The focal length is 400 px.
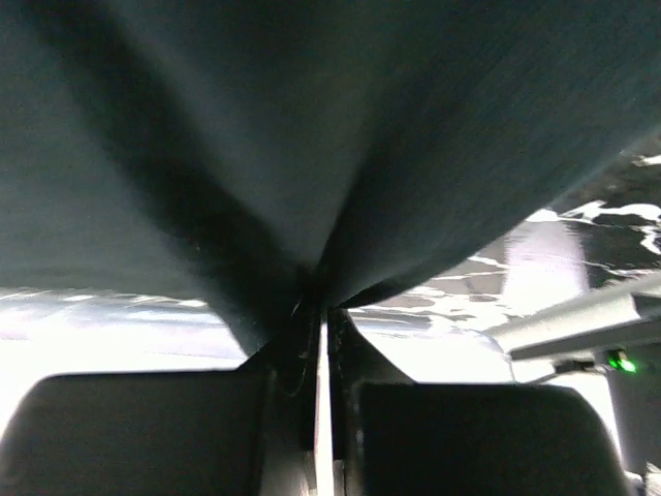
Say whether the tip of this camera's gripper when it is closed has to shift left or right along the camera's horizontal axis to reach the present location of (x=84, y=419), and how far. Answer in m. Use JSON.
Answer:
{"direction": "left", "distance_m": 0.018}

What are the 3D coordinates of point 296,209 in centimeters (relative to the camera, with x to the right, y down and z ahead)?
(-0.9, -1.0, 9.9)

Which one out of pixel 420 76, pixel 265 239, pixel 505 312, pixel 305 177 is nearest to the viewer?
pixel 420 76

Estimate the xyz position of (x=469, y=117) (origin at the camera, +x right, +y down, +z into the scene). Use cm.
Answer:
(2.4, -2.3, 6.9)

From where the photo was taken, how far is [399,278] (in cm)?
12.8

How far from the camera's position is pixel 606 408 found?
214 mm

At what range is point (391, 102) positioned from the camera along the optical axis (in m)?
0.068

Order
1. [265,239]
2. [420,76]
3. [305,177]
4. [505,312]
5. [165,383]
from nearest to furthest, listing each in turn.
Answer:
[165,383]
[420,76]
[305,177]
[265,239]
[505,312]

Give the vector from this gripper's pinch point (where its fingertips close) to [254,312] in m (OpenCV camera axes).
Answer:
(-0.029, 0.005, 0.010)

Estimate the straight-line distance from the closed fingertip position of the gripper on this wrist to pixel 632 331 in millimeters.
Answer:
161

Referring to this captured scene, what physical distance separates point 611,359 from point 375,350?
18.5 cm

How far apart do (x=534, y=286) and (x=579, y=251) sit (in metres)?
0.035

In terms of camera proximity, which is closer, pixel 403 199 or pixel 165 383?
pixel 165 383

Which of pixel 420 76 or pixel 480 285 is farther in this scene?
pixel 480 285

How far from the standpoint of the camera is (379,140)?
0.076m

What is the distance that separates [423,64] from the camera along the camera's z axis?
0.061 metres

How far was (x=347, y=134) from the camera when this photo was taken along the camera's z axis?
2.99 inches

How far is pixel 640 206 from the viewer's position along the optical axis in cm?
9.0

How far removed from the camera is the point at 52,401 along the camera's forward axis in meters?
0.033

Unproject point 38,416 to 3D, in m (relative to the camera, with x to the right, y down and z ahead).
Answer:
(-0.023, 0.013, 0.032)

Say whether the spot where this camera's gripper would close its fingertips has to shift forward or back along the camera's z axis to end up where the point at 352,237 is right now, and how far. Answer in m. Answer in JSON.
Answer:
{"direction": "back", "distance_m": 0.044}

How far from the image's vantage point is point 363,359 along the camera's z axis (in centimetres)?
8.7

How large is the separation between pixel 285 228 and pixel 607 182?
74 mm

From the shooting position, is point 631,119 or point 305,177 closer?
point 631,119

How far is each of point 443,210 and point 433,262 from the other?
0.102ft

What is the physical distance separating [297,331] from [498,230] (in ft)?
0.189

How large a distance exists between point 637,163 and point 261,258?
95mm
